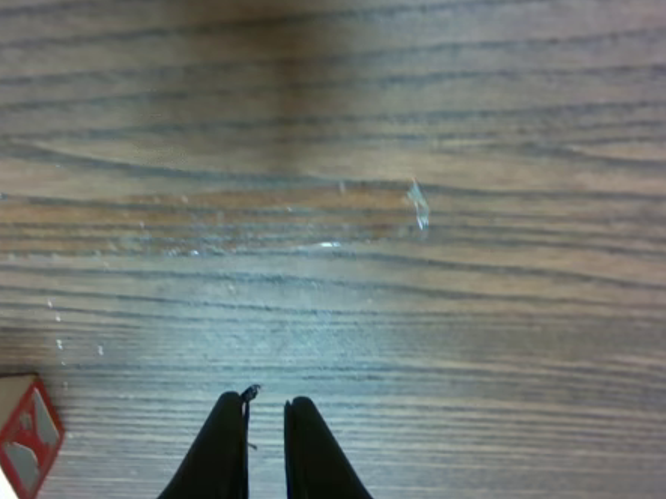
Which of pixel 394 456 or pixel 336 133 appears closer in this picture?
pixel 336 133

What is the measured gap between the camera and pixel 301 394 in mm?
162

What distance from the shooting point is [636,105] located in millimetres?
128

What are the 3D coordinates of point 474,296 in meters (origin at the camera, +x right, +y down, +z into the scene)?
(0.041, 0.014, 0.150)

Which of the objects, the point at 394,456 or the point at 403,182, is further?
the point at 394,456

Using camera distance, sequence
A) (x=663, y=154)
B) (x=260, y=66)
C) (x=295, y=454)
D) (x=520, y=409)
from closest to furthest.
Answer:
(x=295, y=454), (x=260, y=66), (x=663, y=154), (x=520, y=409)

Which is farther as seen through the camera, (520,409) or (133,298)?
(520,409)

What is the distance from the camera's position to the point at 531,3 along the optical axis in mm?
114

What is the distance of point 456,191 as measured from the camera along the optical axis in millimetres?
134

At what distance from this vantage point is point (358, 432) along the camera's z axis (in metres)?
0.172

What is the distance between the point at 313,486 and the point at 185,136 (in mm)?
88

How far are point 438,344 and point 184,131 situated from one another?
99 mm

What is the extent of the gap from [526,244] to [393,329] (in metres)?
0.045

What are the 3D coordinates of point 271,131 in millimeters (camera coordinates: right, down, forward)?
(-16, -30, 121)

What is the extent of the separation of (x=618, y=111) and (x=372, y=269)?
7.3cm

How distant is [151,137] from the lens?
0.119 m

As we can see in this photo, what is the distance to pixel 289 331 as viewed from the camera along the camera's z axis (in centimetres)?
15.0

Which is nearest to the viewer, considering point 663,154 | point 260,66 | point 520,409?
point 260,66

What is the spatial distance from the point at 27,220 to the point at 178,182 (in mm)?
44

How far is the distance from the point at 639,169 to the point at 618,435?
0.100 meters

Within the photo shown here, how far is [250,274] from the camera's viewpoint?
13.9cm

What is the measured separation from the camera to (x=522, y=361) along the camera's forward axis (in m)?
0.163

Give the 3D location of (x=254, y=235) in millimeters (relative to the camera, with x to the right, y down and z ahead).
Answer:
(-22, -4, 134)
